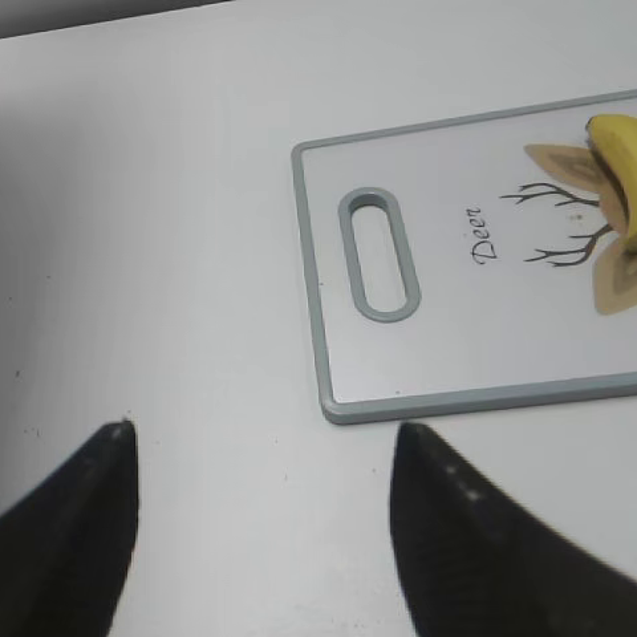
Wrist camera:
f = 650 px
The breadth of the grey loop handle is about 1.5 in.
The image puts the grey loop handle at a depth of 17.3 in.
